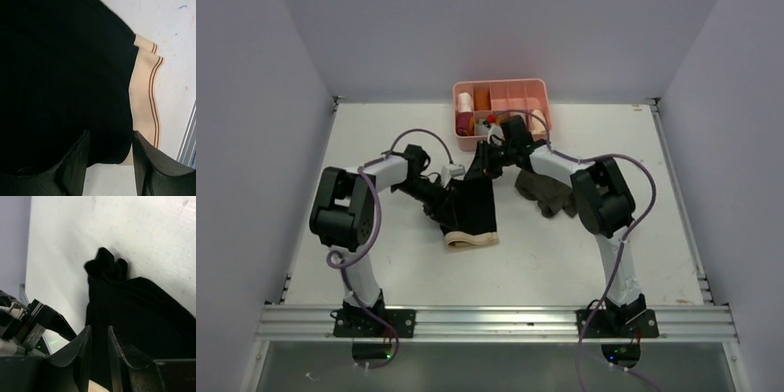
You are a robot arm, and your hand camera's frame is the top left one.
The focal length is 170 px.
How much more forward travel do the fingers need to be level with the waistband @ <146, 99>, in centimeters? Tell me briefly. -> 7.3 cm more.
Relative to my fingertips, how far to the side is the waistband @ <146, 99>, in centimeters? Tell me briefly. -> 4.2 cm to the right.
